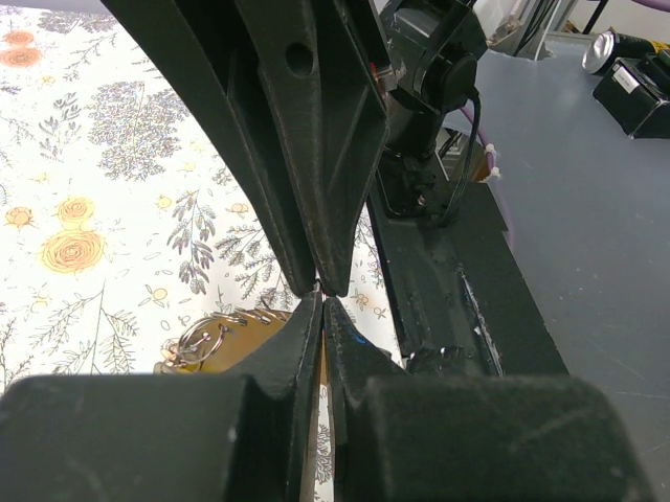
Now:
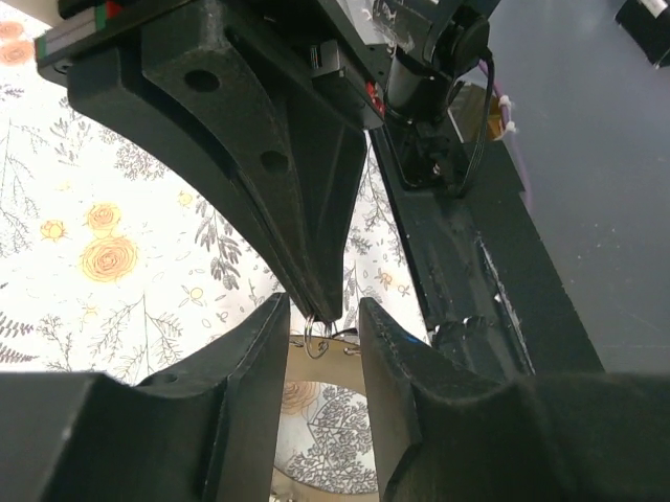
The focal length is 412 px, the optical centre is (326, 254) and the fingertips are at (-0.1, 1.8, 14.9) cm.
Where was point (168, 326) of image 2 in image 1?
[122, 324]
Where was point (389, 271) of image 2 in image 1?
[367, 292]
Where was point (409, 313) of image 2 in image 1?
[384, 336]
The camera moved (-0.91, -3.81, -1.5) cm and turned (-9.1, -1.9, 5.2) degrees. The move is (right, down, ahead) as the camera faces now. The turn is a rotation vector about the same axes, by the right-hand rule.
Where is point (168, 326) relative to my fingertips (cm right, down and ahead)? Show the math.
Same point in image 1: (122, 324)
Lens distortion: small
With the camera's turn undone = (122, 324) rotated by (9.1, 1.9, -5.2) degrees = (146, 274)
Shift in y = 274 − 326 = -52 px
Pixels from centre = 274 − 254 = 20 px
Depth = (focal length × move down − pixels from centre × move ahead) ÷ shift = (412 × (-3.81) − 20 × (-1.5)) ÷ (-52) = (-1569.72 − (-30)) ÷ (-52) = -1539.72 ÷ (-52) = 29.6 cm
Right of the camera ≈ -11.5 cm
Down from the camera ≈ 5.2 cm
From the fingertips = (right, down, depth) − fingertips = (-11.5, 5.2, 29.6) − (-0.1, 1.8, 14.9) = (-11.4, 3.4, 14.7) cm
If I closed now, would that point be between the fingertips? no
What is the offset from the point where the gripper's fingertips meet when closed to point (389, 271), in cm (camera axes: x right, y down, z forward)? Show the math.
Same point in image 1: (367, 292)
Lens distortion: small
With the camera's turn undone = (367, 292) rotated by (9.1, 1.9, -5.2) degrees = (381, 222)
Shift in y = 222 − 271 = -49 px
Pixels from centre = 222 − 254 = -32 px
Depth = (focal length × move down − pixels from centre × move ahead) ÷ shift = (412 × (-3.81) − (-32) × (-1.5)) ÷ (-49) = (-1569.72 − 48) ÷ (-49) = -1617.72 ÷ (-49) = 33.0 cm
Right of the camera = (x − centre x) × depth ÷ focal length = (389 − 326) × 33.0 ÷ 412 = 5.0 cm
Down from the camera = (y − centre y) × depth ÷ focal length = (271 − 254) × 33.0 ÷ 412 = 1.4 cm
From the fingertips = (right, down, depth) − fingertips = (5.0, 1.4, 33.0) − (-0.1, 1.8, 14.9) = (5.1, -0.4, 18.1) cm
If I closed now, would that point be between the fingertips? no
